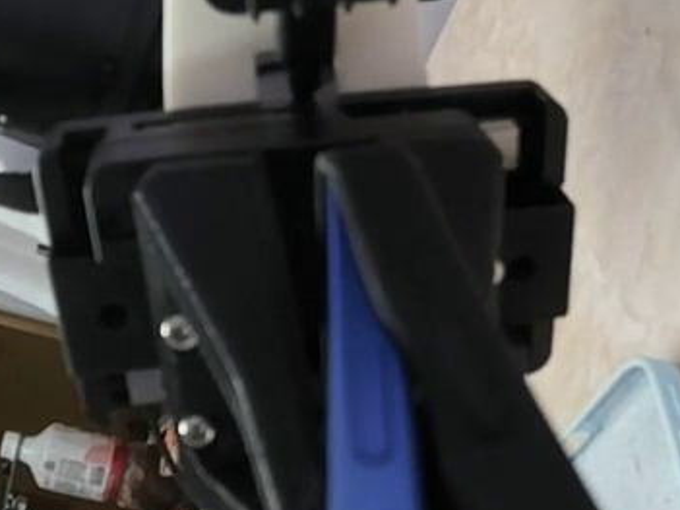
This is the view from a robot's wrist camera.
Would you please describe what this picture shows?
The picture shows a close view of a black gripper with a blue piece between its jaws, above a pale beige surface, with a white bottle at the lower left and a light-blue item with a rounded corner at the lower right.
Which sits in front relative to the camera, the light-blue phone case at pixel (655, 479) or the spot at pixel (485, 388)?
The spot at pixel (485, 388).
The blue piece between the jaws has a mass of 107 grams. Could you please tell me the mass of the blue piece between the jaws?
The blue piece has a mass of 107 grams.
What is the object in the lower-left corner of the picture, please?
It is a small white bottle with a printed label, lying on its side.
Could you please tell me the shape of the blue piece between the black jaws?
It is long and narrow, tapering to a point toward the top of the picture.
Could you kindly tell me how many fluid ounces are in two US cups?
There are 16 US fluid ounces in two US cups.
